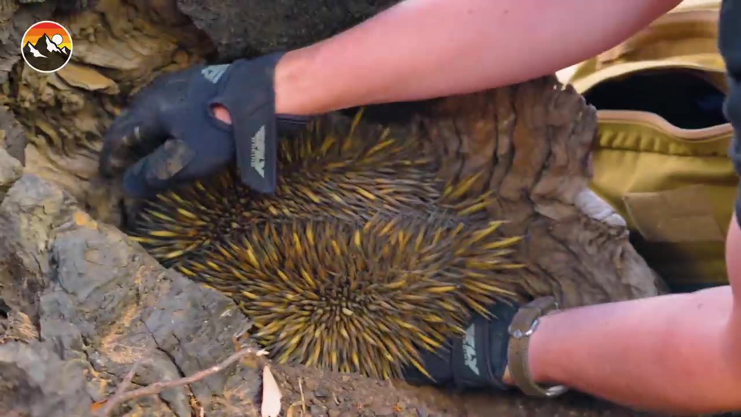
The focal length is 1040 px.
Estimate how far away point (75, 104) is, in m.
1.058
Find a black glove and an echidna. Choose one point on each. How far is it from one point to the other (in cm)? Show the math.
Black glove: pixel (196, 130), depth ~ 97.8 cm
Echidna: pixel (341, 248), depth ~ 102.9 cm
Difference across the image ~ 17.6 cm
Depth difference = 102.9 - 97.8 = 5.1 cm
Straight-line distance = sqrt(difference across the image**2 + depth difference**2) = sqrt(17.6**2 + 5.1**2) = 18.3 cm
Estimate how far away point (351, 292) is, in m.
1.033
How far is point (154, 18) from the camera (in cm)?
107.8
